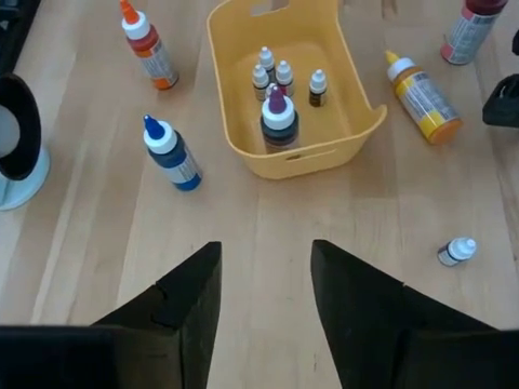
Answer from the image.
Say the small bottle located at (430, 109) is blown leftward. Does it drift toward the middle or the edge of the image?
The middle
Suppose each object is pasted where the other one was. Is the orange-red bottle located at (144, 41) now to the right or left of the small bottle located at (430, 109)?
Right
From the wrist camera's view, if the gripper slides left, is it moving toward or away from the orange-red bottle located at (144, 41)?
Toward
